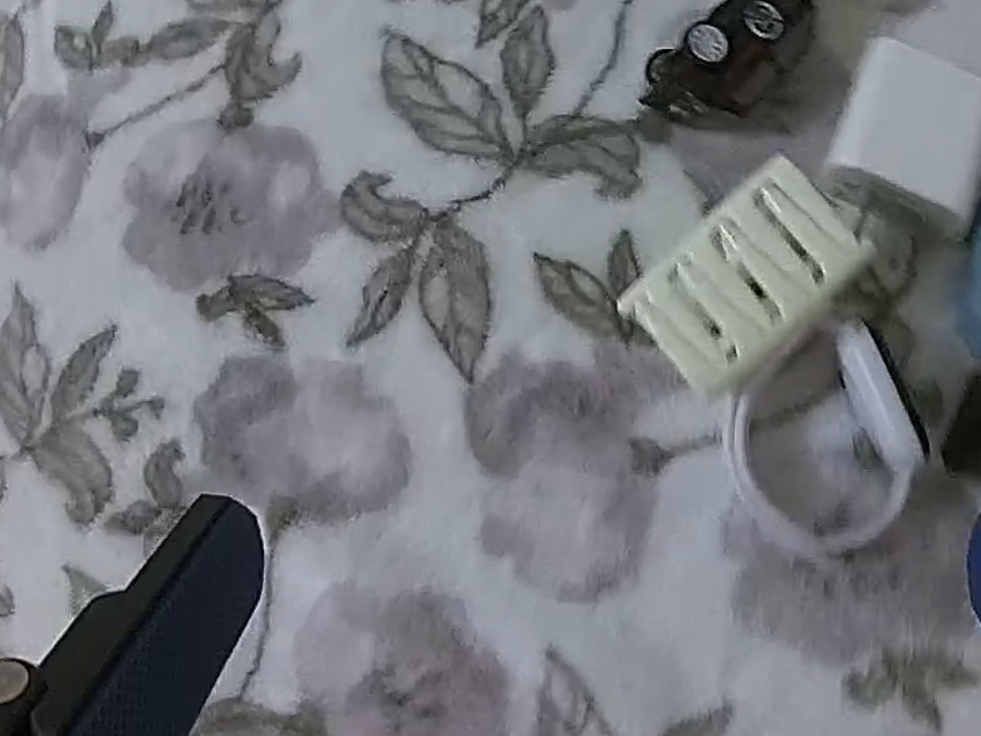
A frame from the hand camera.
- To wedge a folded napkin into the gap between the white charger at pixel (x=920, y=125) and the black toy car, which side of the black toy car should it go against, from the camera's view: left or right?
- Right
- Suppose the image is a map with north at the top. Is the white charger north of the cream slatted clip?
- Yes
- To tow the cream slatted clip over to the white charger, which way should the robot drag it, right or left?
- Right
- Is the pixel column number of the cream slatted clip lower than that of the image's centre column?
- No
- If you convert top-origin pixel y to y-up coordinates using y' = height - y, which has the larger y', the white charger or the cream slatted clip?
- The white charger
